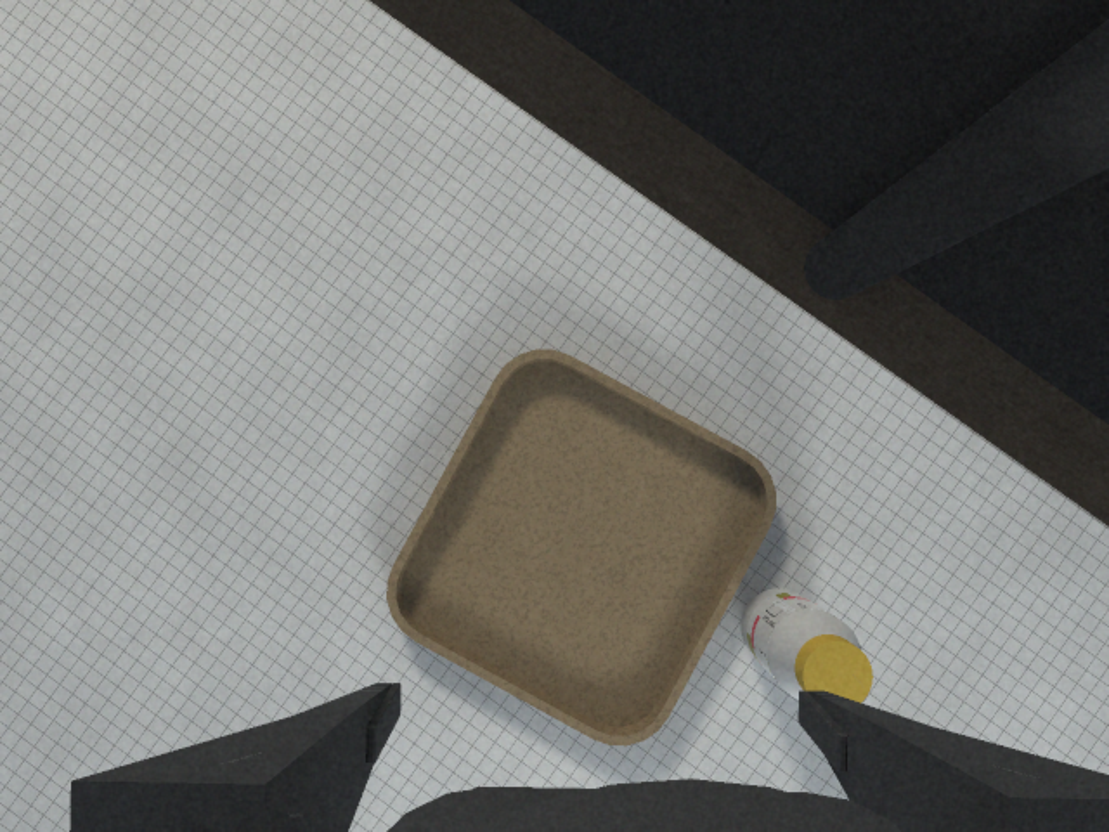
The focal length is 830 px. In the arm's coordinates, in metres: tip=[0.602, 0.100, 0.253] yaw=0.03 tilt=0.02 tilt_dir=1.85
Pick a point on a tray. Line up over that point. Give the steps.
Tray: pixel (581, 546)
Spot straight below the gripper: (574, 538)
Gap right in the picture ≈ 0.004 m
Gap up in the picture ≈ -0.004 m
Picture right, in the arm's axes = (cos(yaw), sin(yaw)) = (cos(0.03), sin(0.03)) = (1.000, 0.030)
Picture up, in the arm's axes = (-sin(yaw), cos(yaw)) = (-0.030, 1.000)
Move = gap right × picture right + gap up × picture up = 0.004 × (1.000, 0.030) + (-0.004) × (-0.030, 1.000) = (0.004, -0.004) m
New position = tip + move = (0.602, 0.100) + (0.004, -0.004) = (0.606, 0.096) m
Distance to move = √(0.004² + (-0.004)²) = 0.006 m
Lined up before moving (within 0.02 m)? 0.006 < 0.02, so yes
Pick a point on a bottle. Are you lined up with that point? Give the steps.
Bottle: pixel (804, 645)
Spot straight below the gripper: (574, 538)
Gap right in the picture ≈ 0.101 m
Gap up in the picture ≈ -0.036 m
Picture right, in the arm's axes = (cos(yaw), sin(yaw)) = (cos(0.03), sin(0.03)) = (1.000, 0.030)
Picture up, in the arm's axes = (-sin(yaw), cos(yaw)) = (-0.030, 1.000)
Move = gap right × picture right + gap up × picture up = 0.101 × (1.000, 0.030) + (-0.036) × (-0.030, 1.000) = (0.102, -0.033) m
New position = tip + move = (0.602, 0.100) + (0.102, -0.033) = (0.704, 0.067) m
Distance to move = √(0.102² + (-0.033)²) = 0.107 m
Lined up (within 0.02 m)? 0.107 ≥ 0.02, so no
